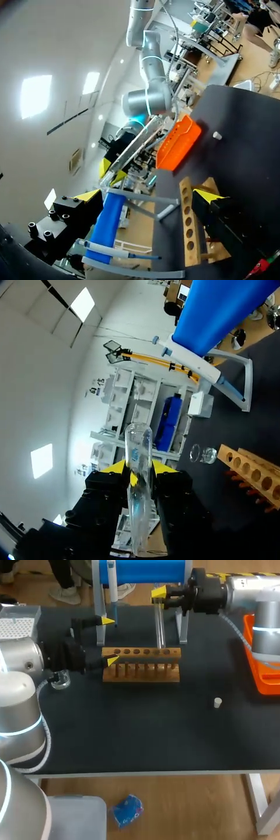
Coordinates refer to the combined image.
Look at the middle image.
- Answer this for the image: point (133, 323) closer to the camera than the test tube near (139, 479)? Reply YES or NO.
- NO
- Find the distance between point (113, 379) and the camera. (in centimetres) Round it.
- 235 centimetres
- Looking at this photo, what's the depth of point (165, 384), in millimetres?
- 2269 millimetres
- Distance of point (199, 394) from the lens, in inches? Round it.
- 19 inches
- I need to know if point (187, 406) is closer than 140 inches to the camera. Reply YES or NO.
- YES
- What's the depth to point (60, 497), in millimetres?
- 2444 millimetres
